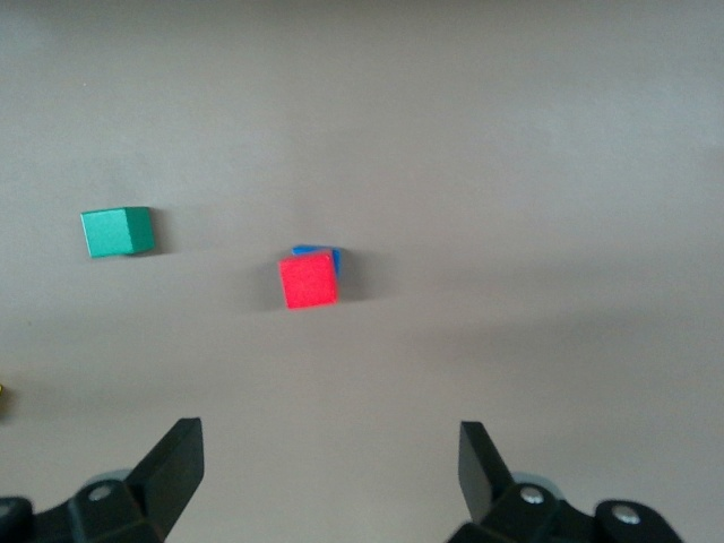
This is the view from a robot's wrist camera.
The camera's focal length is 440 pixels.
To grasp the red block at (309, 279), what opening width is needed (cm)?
5.3
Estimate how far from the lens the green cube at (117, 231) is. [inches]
18.4
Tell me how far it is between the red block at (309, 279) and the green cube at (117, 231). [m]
0.222
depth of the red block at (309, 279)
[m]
0.425
